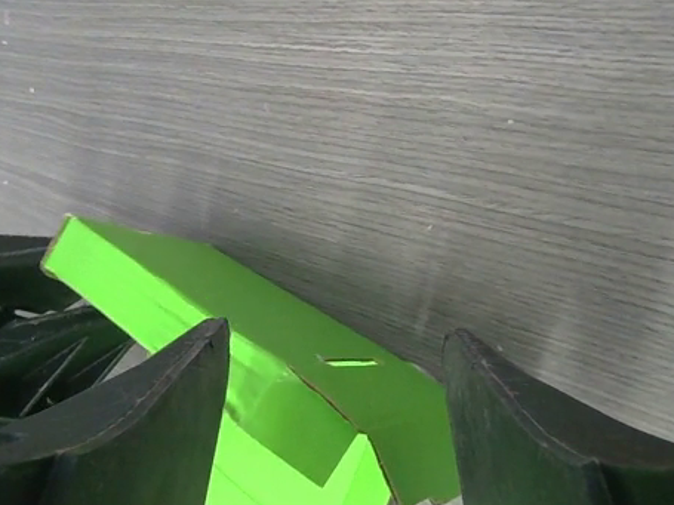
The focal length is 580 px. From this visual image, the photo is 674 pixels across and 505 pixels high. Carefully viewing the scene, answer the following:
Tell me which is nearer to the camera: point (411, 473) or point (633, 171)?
point (411, 473)

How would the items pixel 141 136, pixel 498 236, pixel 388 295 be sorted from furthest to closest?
pixel 141 136 → pixel 388 295 → pixel 498 236

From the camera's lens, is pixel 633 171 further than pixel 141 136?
No

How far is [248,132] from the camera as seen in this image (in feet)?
0.93

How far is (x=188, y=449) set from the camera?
4.31 inches

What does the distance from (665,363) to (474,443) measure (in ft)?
0.35

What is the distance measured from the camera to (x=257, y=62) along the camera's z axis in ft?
0.92

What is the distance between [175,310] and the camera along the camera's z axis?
196 mm

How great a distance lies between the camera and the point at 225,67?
292mm

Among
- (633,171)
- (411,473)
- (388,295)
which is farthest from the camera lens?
(388,295)

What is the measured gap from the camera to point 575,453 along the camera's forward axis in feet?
0.22

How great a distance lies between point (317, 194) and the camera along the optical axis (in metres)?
0.26

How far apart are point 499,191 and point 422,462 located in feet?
0.33

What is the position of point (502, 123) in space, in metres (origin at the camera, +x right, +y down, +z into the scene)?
(0.060, -0.047, 0.210)

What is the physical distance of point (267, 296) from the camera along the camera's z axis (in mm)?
241

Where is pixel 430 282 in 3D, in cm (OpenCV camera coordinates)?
(3.7, 1.2, 22.7)

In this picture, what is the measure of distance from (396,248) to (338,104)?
6.8 centimetres

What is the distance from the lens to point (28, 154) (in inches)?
15.98

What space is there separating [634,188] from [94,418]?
0.561 ft

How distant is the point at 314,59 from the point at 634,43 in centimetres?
13.0

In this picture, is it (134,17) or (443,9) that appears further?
(134,17)

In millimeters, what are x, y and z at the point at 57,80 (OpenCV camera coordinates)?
(-183, -113, 382)

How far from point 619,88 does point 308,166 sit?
129 mm
